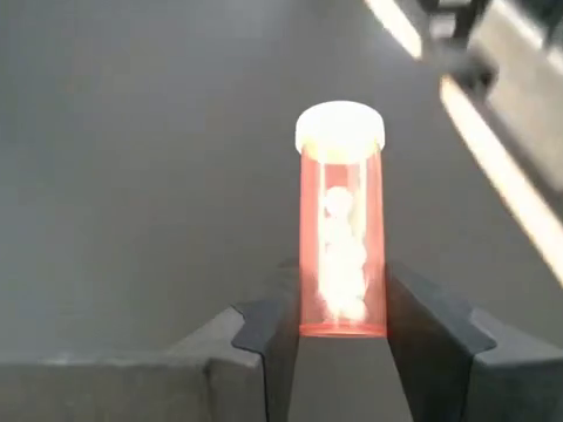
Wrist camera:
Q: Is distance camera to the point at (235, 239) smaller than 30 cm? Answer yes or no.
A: Yes
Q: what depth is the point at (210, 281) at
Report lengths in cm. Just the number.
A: 13.4
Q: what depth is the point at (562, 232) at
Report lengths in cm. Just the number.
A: 16.0
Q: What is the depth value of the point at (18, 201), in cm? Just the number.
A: 14.2
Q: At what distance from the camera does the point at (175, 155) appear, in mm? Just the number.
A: 159
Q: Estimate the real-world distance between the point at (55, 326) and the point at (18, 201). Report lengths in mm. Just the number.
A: 51
